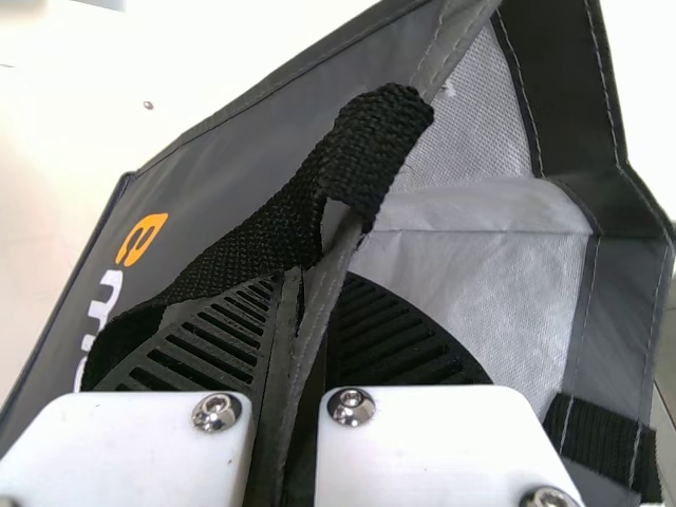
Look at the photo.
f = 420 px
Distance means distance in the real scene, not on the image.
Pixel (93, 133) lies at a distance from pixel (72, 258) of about one hundred eighty-four millimetres.
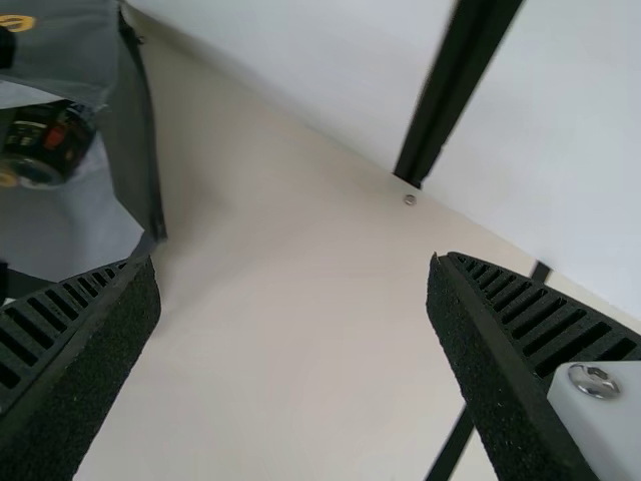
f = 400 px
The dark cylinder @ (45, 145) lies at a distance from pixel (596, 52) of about five hundred five millimetres.
